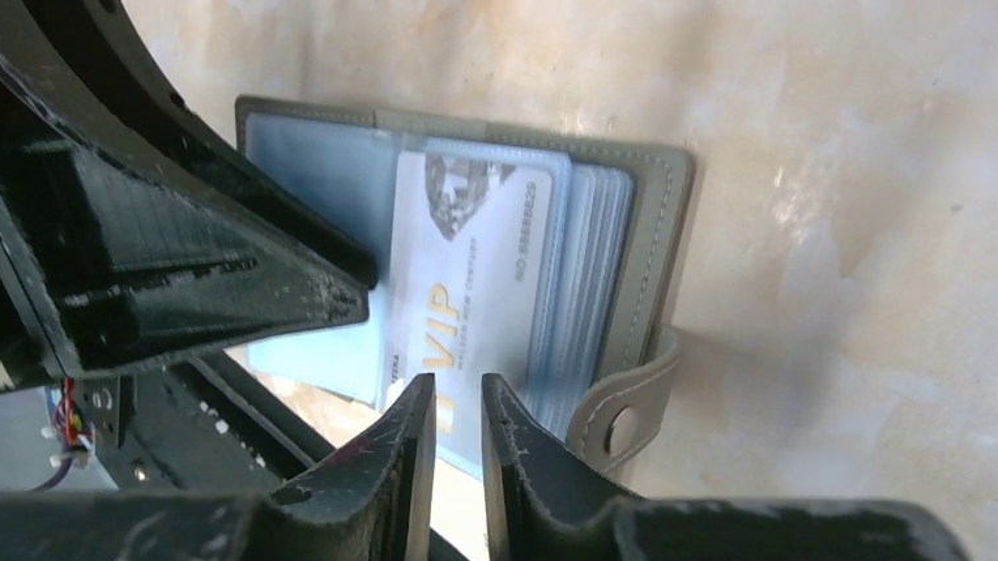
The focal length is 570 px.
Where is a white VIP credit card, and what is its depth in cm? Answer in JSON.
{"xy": [470, 218], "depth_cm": 15.2}
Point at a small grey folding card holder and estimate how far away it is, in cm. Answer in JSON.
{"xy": [370, 165], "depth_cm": 17.6}
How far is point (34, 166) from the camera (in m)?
0.134
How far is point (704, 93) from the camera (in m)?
0.127
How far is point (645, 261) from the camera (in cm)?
13.8
